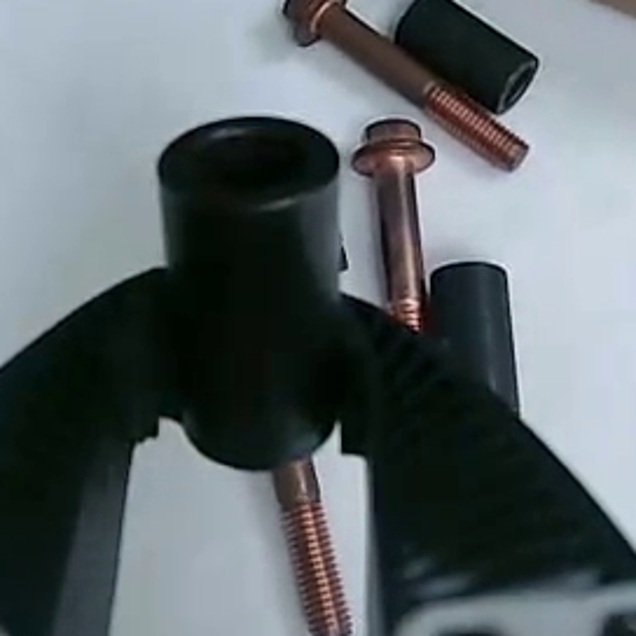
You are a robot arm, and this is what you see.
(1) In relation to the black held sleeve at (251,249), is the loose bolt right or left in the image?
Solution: right
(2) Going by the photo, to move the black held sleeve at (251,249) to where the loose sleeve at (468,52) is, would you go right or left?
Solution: right
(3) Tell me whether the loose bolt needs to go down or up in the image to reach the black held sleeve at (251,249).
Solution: down
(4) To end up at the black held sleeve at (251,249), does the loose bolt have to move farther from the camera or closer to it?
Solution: closer
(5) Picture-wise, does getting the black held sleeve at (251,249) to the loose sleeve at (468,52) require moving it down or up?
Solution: up
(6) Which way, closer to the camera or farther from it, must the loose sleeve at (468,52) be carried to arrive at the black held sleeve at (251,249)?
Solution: closer
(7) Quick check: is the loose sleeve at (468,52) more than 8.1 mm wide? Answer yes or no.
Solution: Yes
